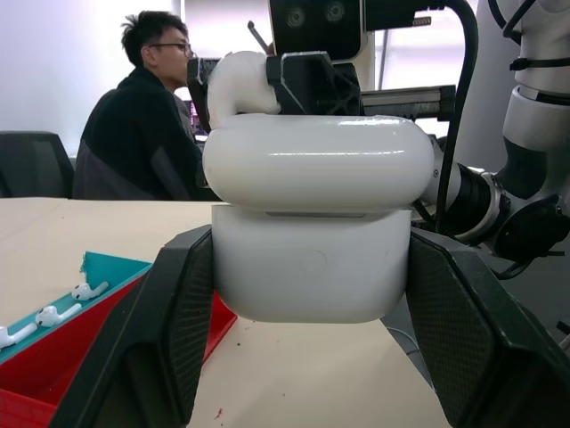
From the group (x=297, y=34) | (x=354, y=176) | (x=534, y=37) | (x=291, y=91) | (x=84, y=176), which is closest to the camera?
(x=354, y=176)

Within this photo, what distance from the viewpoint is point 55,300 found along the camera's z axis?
306mm

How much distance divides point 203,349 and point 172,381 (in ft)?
0.049

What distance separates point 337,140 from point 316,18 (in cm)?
10.3

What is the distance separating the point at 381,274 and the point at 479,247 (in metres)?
0.265

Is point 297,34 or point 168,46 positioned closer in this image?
point 297,34

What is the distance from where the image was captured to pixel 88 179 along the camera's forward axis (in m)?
1.046

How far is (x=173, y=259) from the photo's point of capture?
0.244ft

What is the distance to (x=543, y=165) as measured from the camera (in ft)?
0.938

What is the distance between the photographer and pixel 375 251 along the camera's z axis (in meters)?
0.081

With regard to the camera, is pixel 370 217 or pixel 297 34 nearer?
pixel 370 217

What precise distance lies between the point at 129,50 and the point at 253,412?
1.183m

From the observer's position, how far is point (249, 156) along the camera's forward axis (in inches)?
2.91

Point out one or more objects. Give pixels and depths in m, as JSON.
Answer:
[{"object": "white case", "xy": [312, 268], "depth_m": 0.082}, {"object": "earbud", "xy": [239, 82], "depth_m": 0.088}]

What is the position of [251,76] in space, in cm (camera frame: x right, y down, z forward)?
(-0.8, -3.6, 9.0)

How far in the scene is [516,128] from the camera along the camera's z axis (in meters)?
0.288

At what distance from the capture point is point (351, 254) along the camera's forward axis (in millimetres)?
81

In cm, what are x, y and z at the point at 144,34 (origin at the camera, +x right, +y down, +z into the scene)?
(-42.3, -55.1, 105.9)
